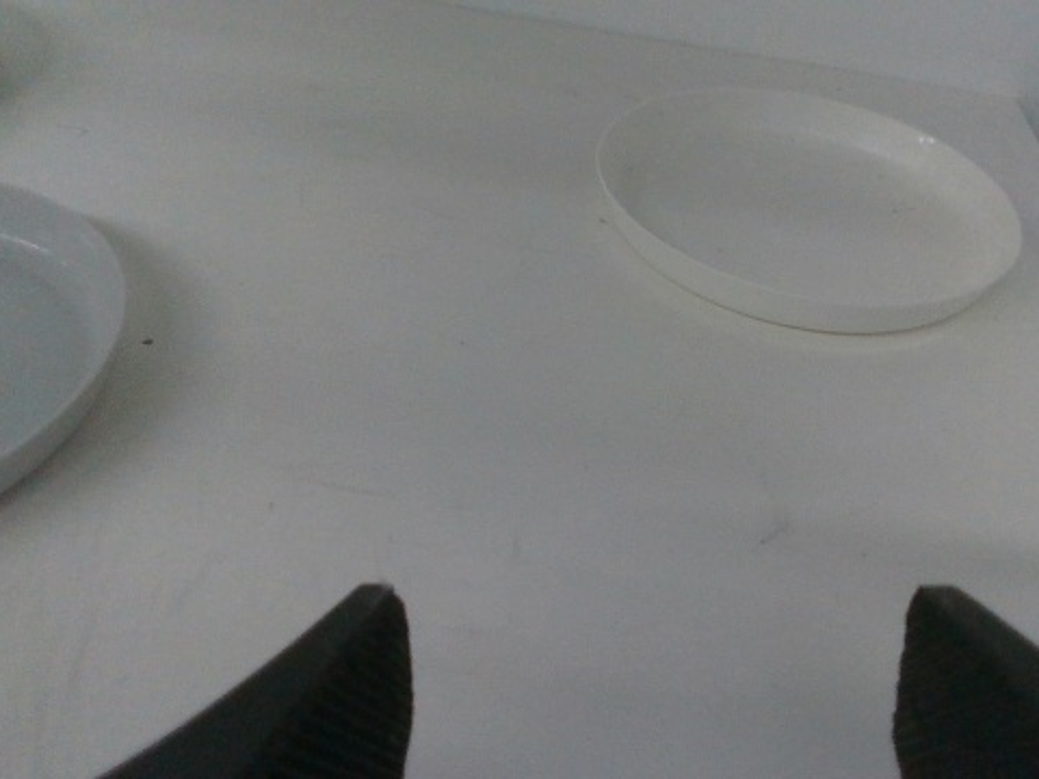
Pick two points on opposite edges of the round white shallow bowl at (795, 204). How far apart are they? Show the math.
Physical span ≈ 18.0 cm
Edges: (598, 170), (1018, 254)
Apparent span = sqrt((1018 - 598)^2 + (254 - 170)^2) = 428 px
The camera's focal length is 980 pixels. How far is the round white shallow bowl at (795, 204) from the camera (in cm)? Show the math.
Distance from the camera = focal length * physical span / apparent span = 980 * 18.0 / 428 = 41.2 cm
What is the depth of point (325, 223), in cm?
39.2
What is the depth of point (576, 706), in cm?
23.6
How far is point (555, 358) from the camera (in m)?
0.342
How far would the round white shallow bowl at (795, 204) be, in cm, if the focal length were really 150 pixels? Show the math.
Distance from the camera = focal length * physical span / apparent span = 150 * 18.0 / 428 = 6.3 cm
